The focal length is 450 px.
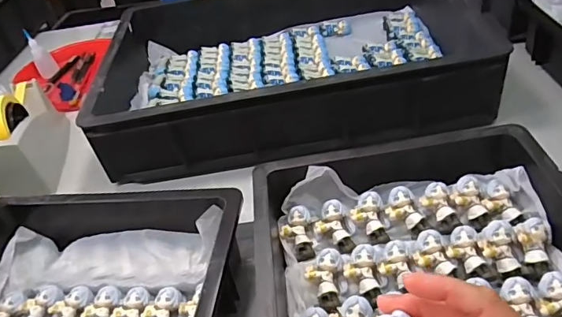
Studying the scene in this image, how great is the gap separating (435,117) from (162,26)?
547 millimetres

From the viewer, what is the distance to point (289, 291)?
0.459 m

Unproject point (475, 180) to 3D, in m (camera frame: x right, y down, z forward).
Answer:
(0.219, 0.024, 0.507)

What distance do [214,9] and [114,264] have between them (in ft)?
1.908

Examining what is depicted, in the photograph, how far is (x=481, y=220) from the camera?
0.487m

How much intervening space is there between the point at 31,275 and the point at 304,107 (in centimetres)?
39.3

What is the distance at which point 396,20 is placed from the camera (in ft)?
2.847

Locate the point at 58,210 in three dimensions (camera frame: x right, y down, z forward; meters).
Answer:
(-0.285, 0.066, 0.586)

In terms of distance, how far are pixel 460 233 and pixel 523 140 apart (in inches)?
5.02

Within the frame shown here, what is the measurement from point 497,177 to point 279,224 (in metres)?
0.249

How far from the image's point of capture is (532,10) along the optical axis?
2.321 feet

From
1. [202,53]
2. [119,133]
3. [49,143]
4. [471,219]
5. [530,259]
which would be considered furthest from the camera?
[202,53]

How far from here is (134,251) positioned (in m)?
0.519

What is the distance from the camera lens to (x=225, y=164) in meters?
0.661

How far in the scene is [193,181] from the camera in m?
0.649

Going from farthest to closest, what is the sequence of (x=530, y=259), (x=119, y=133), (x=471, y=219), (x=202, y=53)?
(x=202, y=53) → (x=119, y=133) → (x=471, y=219) → (x=530, y=259)

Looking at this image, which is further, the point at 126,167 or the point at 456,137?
the point at 126,167

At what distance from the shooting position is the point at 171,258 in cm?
50.7

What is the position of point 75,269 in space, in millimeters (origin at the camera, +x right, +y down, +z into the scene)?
(-235, 127, 521)

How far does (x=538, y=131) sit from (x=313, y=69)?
1.179 ft

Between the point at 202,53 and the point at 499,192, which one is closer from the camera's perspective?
the point at 499,192

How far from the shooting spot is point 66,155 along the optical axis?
29.40 inches
